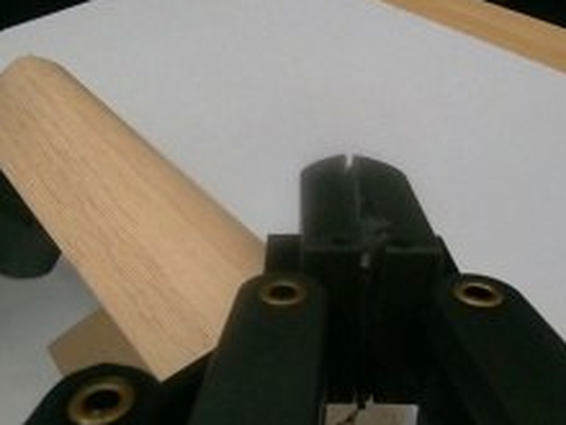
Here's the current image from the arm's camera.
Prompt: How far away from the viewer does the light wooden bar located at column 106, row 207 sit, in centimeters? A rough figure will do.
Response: Its depth is about 12 centimeters.

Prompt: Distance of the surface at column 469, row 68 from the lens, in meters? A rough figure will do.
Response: 0.37 meters from the camera.

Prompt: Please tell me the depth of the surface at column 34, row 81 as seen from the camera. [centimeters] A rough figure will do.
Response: 15 centimeters, roughly.

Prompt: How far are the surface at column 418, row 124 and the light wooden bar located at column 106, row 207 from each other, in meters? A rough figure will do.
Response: Straight line: 0.24 meters.

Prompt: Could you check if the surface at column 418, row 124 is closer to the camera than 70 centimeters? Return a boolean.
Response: True

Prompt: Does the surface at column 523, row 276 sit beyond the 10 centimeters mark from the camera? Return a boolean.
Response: True

